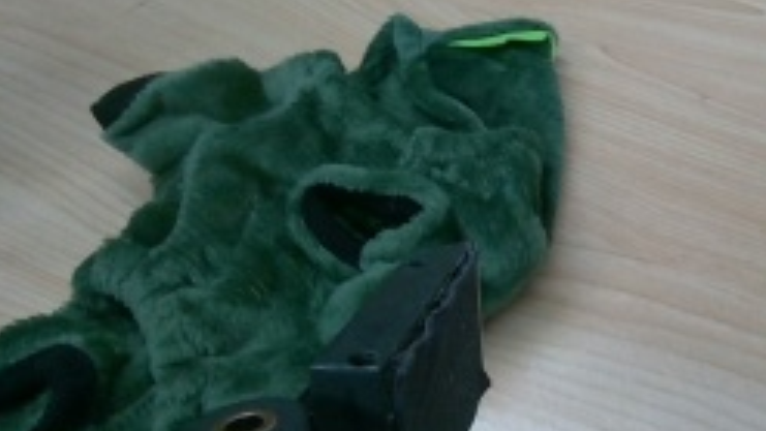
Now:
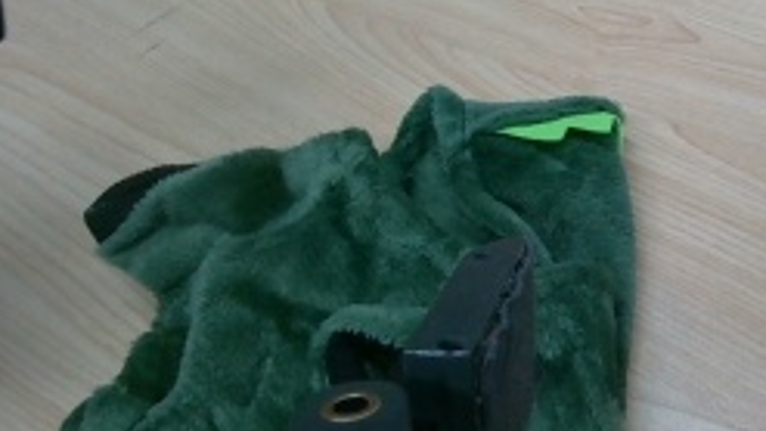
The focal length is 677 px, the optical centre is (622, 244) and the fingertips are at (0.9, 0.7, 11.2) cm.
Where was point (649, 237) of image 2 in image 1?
[577, 128]
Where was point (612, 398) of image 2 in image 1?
[535, 216]
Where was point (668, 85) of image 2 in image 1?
[598, 17]
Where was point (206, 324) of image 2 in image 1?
[199, 183]
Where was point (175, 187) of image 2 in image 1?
[170, 82]
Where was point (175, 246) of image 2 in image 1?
[170, 132]
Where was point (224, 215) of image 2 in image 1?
[213, 107]
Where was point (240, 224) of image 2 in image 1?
[226, 116]
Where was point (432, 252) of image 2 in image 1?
[392, 137]
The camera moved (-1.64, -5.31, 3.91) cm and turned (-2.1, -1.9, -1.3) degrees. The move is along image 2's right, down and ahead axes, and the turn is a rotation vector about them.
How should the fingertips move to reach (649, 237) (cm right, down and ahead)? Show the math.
In image 1: (577, 128)
Lens distortion: small
Without the rotation = (577, 128) rotated by (2.1, 1.9, 1.3) degrees = (602, 102)
Disparity in y = 102 - 237 = -135 px
Pixels from centre = 102 - 244 = -142 px
Depth = (focal length * move down - pixels from centre * move ahead) / disparity = (677 * (-5.31) - (-142) * 3.91) / (-135) = (-3594.87 - (-555.22)) / (-135) = -3039.65 / (-135) = 22.5 cm
Right of the camera = (x - centre x) * depth / focal length = (649 - 622) * 22.5 / 677 = 0.9 cm
Down from the camera = (y - centre y) * depth / focal length = (237 - 244) * 22.5 / 677 = -0.2 cm
From the fingertips = (right, down, depth) - fingertips = (0.9, -0.2, 22.5) - (0.9, 0.7, 11.2) = (0.0, -0.9, 11.3) cm
Between the fingers? no
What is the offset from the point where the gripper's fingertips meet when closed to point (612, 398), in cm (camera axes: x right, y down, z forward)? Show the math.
In image 1: (535, 216)
Lens distortion: small
Without the rotation = (535, 216) rotated by (2.1, 1.9, 1.3) degrees = (559, 190)
Disparity in y = 190 - 398 = -208 px
Pixels from centre = 190 - 244 = -54 px
Depth = (focal length * move down - pixels from centre * move ahead) / disparity = (677 * (-5.31) - (-54) * 3.91) / (-208) = (-3594.87 - (-211.14)) / (-208) = -3383.73 / (-208) = 16.3 cm
Right of the camera = (x - centre x) * depth / focal length = (612 - 622) * 16.3 / 677 = -0.2 cm
Down from the camera = (y - centre y) * depth / focal length = (398 - 244) * 16.3 / 677 = 3.7 cm
From the fingertips = (right, down, depth) - fingertips = (-0.2, 3.7, 16.3) - (0.9, 0.7, 11.2) = (-1.1, 3.0, 5.1) cm
Between the fingers? no
